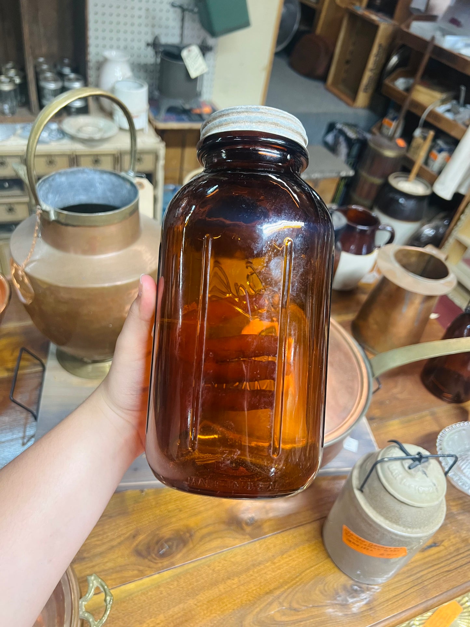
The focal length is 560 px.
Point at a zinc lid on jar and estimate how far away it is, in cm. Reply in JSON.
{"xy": [256, 122], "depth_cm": 42.2}
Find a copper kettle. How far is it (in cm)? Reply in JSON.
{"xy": [83, 250], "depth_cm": 59.2}
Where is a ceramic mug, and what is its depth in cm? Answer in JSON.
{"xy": [358, 246], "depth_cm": 86.1}
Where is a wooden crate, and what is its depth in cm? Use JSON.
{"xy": [360, 56], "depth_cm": 194.3}
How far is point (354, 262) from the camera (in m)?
0.860
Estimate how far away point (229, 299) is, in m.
0.450
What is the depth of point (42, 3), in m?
1.359
